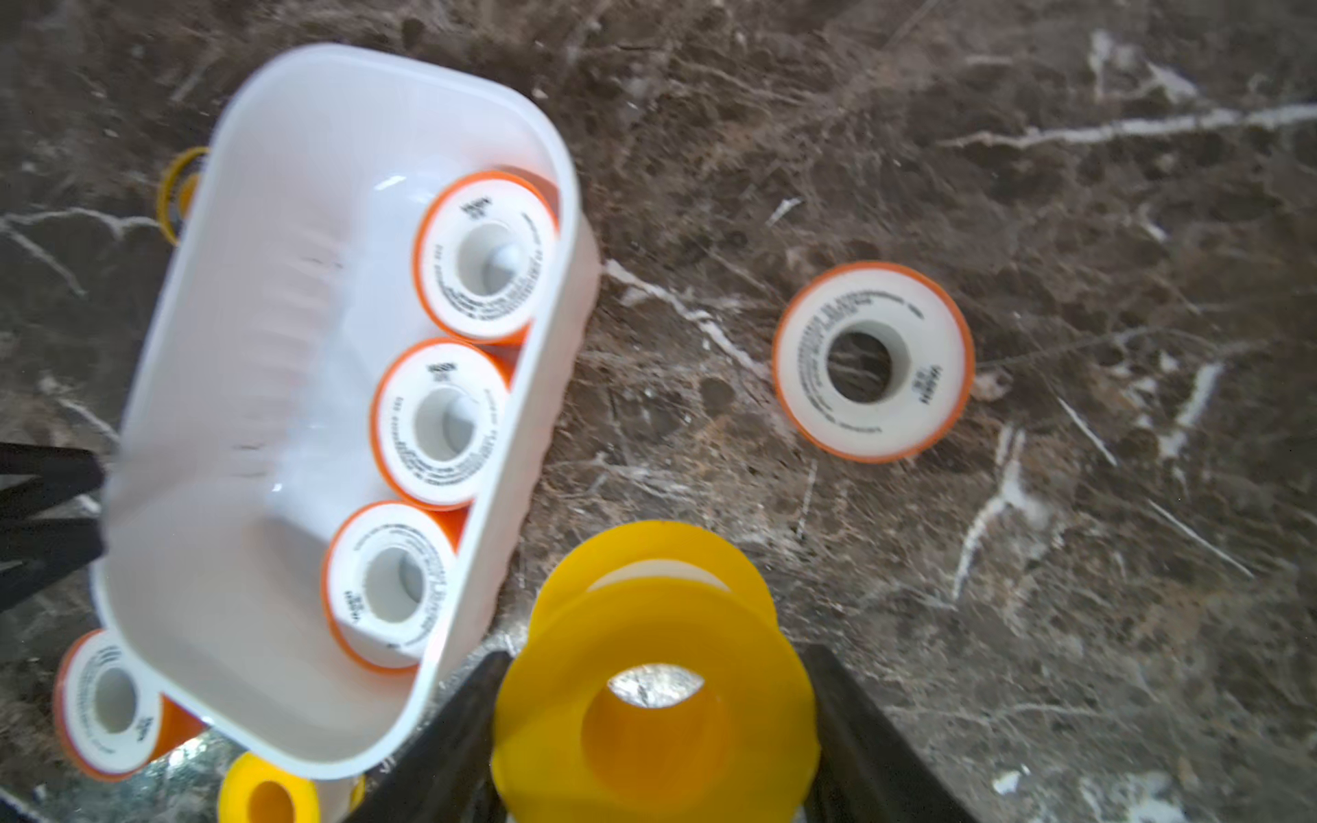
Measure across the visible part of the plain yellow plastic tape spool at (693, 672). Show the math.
Physical size ≈ 4.8 cm
Opposite edges: (508, 672), (804, 672)
Apparent size = 804 - 508 = 296 px
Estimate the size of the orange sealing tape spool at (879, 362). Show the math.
Physical size ≈ 7.3 cm
Opposite edges: (773, 362), (974, 362)
Apparent size = 974 - 773 = 201 px
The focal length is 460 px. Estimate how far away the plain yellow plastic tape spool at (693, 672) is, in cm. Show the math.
Distance = focal length · physical size / apparent size = 460 · 4.8 / 296 = 7.5 cm
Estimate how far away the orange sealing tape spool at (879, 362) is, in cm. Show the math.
Distance = focal length · physical size / apparent size = 460 · 7.3 / 201 = 16.7 cm
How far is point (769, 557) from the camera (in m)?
0.204
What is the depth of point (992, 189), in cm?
19.4
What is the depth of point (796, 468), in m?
0.204
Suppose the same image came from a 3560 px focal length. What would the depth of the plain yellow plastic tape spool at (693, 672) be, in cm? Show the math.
Distance = focal length · physical size / apparent size = 3560 · 4.8 / 296 = 57.7 cm
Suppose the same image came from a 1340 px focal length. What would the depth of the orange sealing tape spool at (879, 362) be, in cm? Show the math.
Distance = focal length · physical size / apparent size = 1340 · 7.3 / 201 = 48.7 cm
